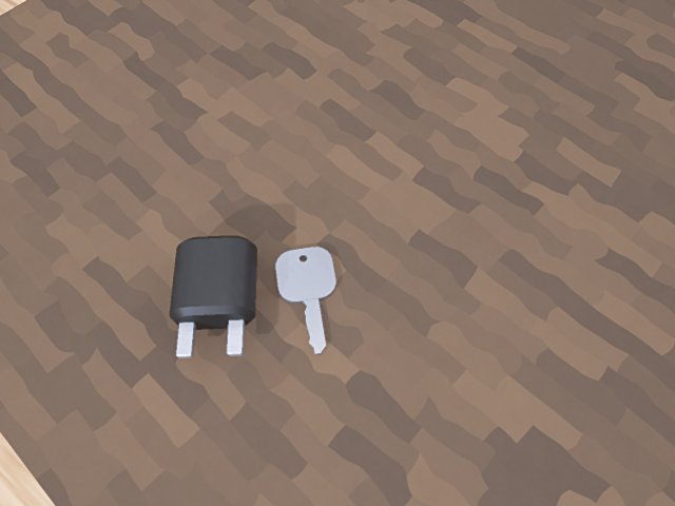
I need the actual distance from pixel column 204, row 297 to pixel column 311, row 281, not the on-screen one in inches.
2.1

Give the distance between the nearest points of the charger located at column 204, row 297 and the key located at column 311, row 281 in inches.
0.4

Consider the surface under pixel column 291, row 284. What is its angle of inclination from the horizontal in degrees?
0

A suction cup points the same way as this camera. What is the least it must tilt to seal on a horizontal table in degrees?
28

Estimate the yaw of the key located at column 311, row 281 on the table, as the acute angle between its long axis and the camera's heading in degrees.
7

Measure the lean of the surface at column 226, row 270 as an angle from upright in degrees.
86

